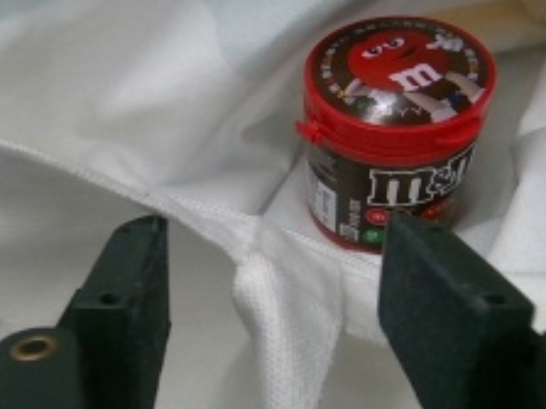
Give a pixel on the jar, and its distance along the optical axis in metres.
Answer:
[397, 135], 0.174 metres

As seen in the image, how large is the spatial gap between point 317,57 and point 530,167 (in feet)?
0.270

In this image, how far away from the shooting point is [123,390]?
0.071 m

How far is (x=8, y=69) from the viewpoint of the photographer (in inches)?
7.08

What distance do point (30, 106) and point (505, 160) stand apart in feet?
0.668

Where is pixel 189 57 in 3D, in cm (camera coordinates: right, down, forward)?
(-3.2, -5.5, 19.9)

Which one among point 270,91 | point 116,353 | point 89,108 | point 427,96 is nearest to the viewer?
point 116,353

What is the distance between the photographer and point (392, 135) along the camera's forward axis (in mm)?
174

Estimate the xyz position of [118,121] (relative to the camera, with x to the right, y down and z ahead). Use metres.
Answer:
(-0.061, -0.033, 0.206)

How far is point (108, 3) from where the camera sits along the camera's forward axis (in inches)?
7.28

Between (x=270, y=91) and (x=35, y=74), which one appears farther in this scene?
(x=270, y=91)

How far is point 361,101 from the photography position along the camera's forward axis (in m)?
0.179

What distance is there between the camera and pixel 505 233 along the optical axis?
0.558 feet

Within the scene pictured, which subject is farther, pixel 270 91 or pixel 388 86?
pixel 270 91

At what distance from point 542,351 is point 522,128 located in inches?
6.50

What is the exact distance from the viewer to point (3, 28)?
17.1 centimetres

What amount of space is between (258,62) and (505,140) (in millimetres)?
129

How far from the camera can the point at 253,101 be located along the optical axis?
8.67 inches
